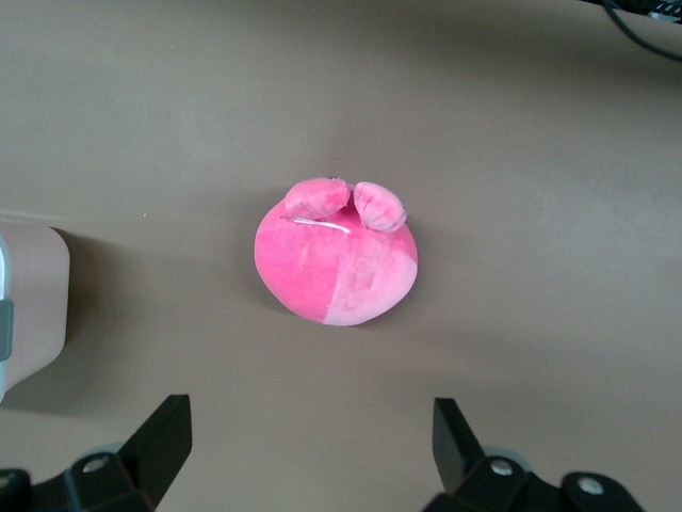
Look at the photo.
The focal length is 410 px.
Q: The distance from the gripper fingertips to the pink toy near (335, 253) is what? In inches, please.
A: About 10.0 in.
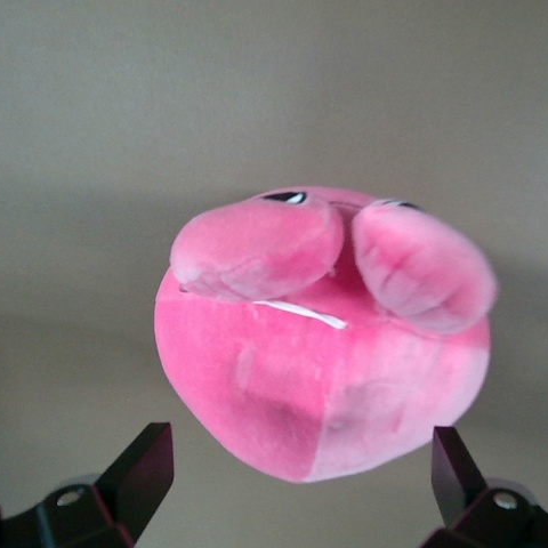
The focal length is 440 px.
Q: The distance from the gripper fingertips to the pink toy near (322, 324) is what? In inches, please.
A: About 1.7 in.
